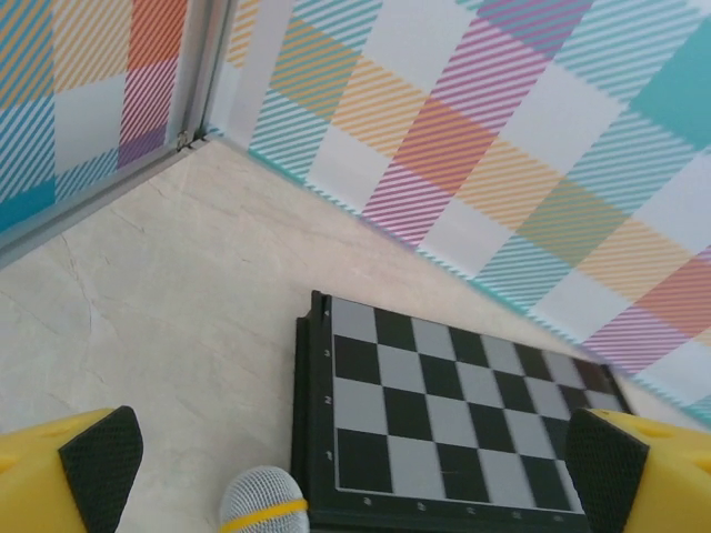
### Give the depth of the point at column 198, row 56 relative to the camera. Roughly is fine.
Approx. 0.50 m

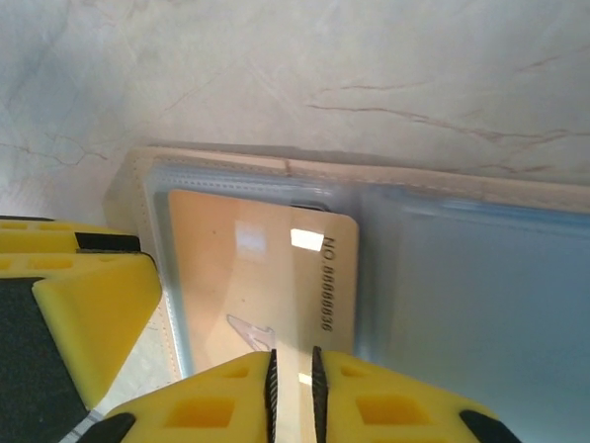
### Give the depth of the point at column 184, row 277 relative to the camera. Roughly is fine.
Approx. 0.13 m

